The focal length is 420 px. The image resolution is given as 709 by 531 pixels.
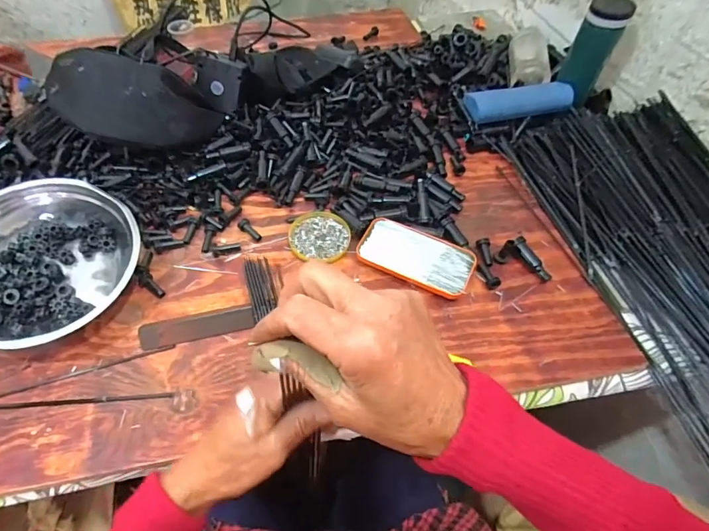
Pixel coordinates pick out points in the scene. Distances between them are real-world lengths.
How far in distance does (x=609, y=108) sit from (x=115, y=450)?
36.68 inches

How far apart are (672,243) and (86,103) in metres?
0.831

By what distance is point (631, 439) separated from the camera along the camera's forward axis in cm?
85.2

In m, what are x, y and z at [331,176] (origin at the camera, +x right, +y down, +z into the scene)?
(-0.038, -0.140, 0.648)

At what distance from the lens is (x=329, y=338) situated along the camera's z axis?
21.4 cm

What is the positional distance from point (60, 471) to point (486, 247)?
557 mm

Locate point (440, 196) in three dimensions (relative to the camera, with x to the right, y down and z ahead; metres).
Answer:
(0.123, -0.102, 0.627)

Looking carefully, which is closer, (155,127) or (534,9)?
(155,127)

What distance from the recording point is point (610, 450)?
2.922ft

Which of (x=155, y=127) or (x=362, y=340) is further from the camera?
(x=155, y=127)

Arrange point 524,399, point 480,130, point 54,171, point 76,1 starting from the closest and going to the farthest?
1. point 524,399
2. point 54,171
3. point 480,130
4. point 76,1

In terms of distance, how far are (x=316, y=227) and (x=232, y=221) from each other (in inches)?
4.81

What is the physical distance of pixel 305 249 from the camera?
56.4 cm

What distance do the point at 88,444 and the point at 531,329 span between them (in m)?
0.511

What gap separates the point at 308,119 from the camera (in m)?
0.674

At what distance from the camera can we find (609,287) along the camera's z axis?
58.5cm

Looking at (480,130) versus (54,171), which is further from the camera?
(480,130)

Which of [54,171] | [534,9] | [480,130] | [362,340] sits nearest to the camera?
[362,340]

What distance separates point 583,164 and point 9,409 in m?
0.810

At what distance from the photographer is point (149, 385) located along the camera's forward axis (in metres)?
0.443

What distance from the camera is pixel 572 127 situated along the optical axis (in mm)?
694

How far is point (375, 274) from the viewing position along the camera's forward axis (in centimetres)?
55.8

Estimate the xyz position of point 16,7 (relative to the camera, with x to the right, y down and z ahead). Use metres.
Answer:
(-1.277, -0.976, 1.445)
